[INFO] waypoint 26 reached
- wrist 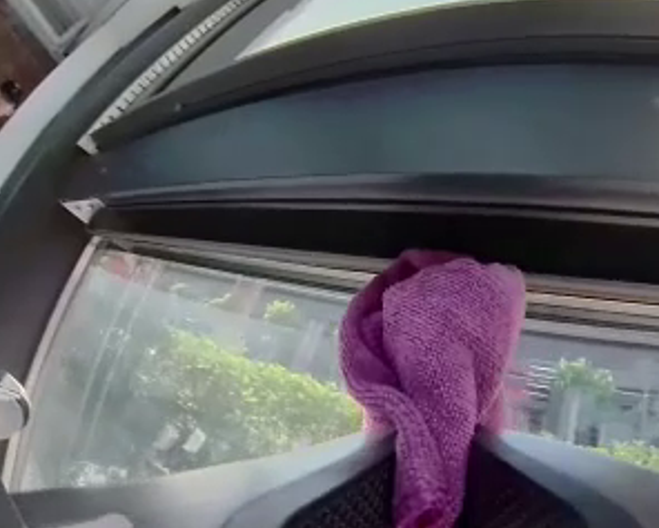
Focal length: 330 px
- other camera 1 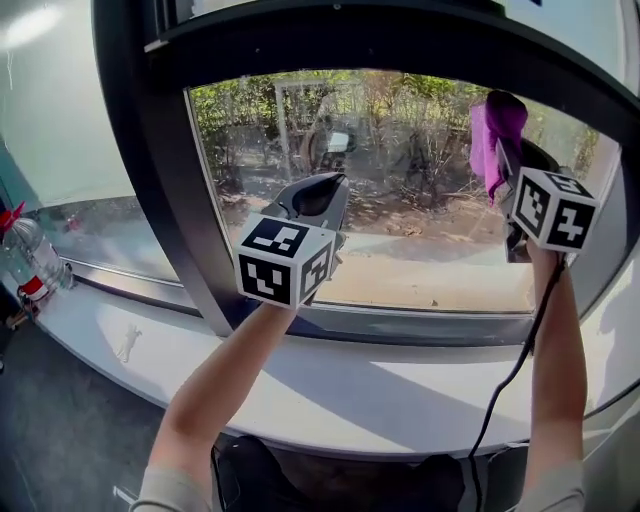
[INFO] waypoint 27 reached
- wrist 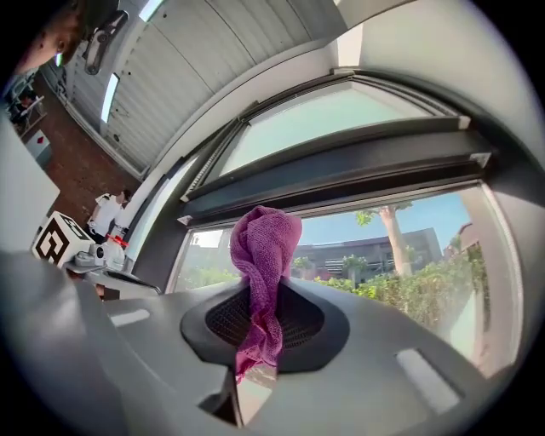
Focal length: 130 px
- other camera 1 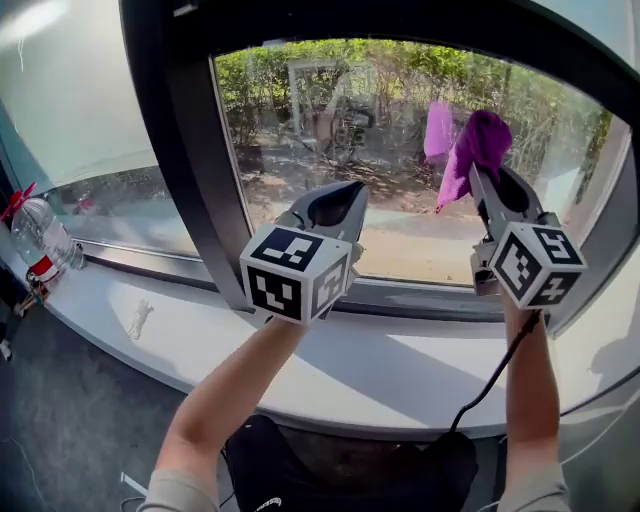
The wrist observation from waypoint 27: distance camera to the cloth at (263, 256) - 9.7 cm
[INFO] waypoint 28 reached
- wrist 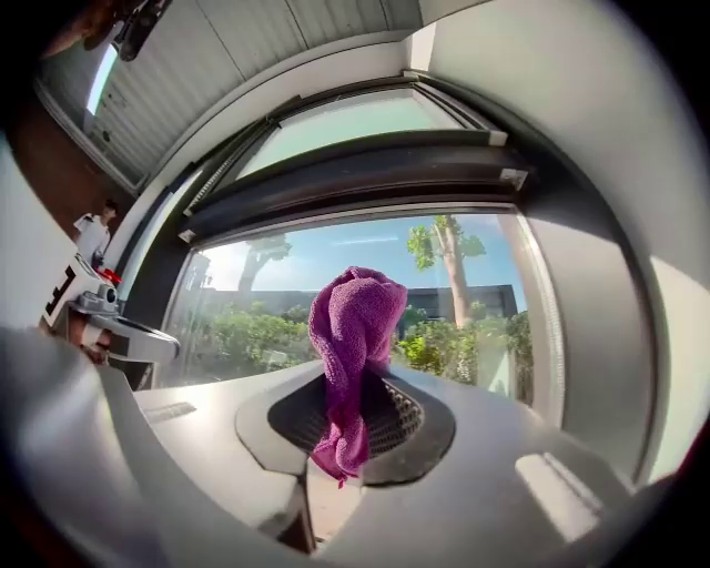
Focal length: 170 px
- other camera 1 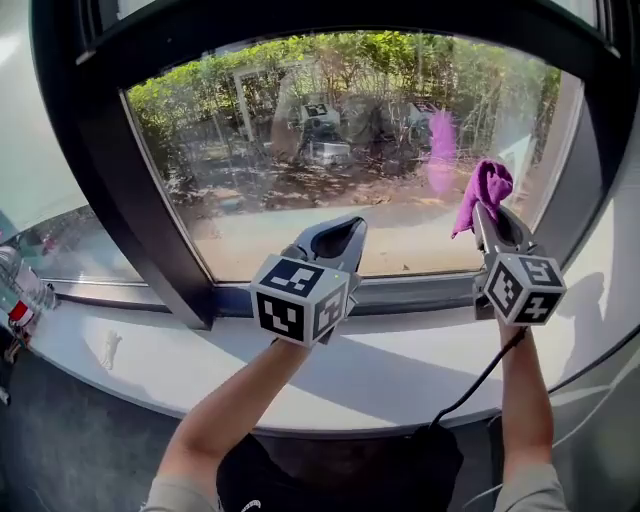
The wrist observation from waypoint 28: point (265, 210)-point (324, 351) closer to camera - Point (324, 351)
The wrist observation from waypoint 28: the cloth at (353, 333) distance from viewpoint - 9.6 cm
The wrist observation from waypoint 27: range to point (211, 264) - 37.1 cm
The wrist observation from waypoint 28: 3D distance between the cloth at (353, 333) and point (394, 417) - 5.1 cm
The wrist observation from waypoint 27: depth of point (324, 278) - 22.9 cm
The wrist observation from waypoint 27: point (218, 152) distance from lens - 58.7 cm
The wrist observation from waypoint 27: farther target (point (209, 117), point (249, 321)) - Point (209, 117)
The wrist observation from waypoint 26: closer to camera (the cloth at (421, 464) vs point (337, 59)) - The cloth at (421, 464)
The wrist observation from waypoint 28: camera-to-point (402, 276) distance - 29.5 cm
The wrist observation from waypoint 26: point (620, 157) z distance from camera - 8.8 cm
